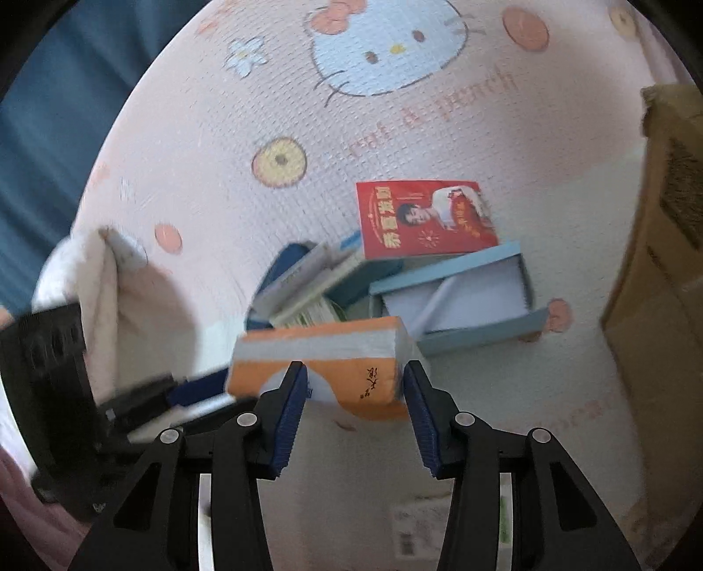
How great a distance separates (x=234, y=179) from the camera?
11.87 inches

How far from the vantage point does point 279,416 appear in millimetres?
81

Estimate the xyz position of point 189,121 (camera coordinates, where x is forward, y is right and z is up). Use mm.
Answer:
(259, -213, 229)

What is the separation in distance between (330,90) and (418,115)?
0.365 feet

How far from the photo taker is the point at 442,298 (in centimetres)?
23.7

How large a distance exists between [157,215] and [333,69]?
1.089ft

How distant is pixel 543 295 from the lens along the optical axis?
0.672 feet

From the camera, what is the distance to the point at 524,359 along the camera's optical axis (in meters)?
0.192

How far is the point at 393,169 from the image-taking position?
29.9cm

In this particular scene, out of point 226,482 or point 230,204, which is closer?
point 226,482

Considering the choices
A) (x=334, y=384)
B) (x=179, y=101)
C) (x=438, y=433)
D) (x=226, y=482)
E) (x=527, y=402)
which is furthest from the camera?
(x=179, y=101)

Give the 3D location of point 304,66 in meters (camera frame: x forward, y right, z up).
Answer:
(0.234, -0.054, 0.268)

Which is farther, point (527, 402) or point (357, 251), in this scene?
point (357, 251)

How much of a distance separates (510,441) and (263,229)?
1.141 ft

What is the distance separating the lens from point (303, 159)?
302mm

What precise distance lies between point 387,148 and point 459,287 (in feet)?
0.633

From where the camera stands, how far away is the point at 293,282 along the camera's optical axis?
27.7 cm
